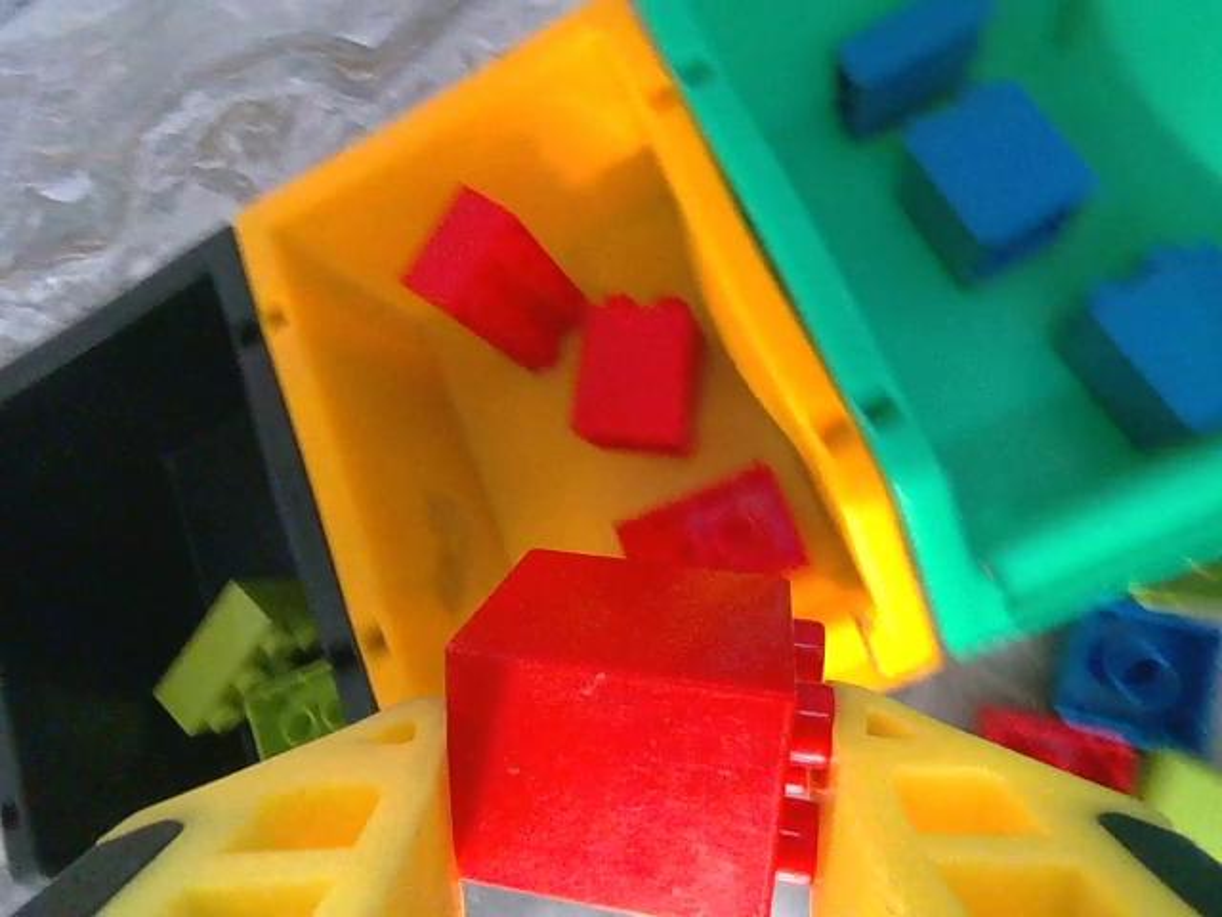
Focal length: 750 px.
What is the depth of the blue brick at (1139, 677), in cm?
18.0
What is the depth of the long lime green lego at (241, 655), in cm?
24.7
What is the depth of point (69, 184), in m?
0.333
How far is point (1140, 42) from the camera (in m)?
0.187
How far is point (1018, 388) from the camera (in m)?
0.214
